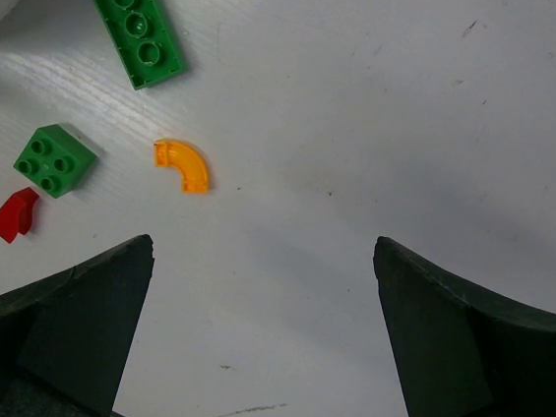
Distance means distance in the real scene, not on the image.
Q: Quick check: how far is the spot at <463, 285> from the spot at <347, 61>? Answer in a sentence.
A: Measured point to point, the spot at <463, 285> and the spot at <347, 61> are 0.163 m apart.
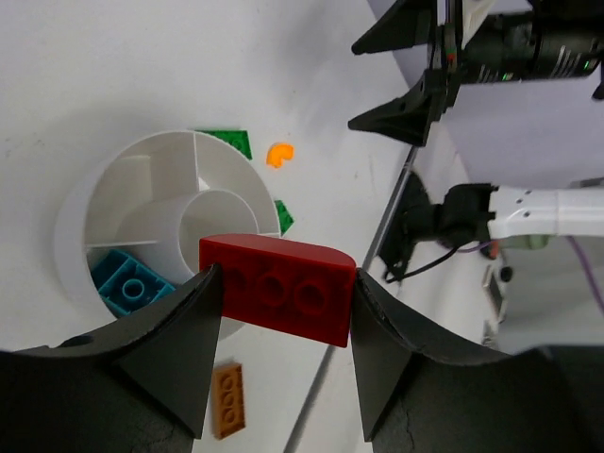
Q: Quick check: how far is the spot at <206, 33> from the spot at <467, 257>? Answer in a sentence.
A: Measured point to point, the spot at <206, 33> and the spot at <467, 257> are 0.750 m apart.
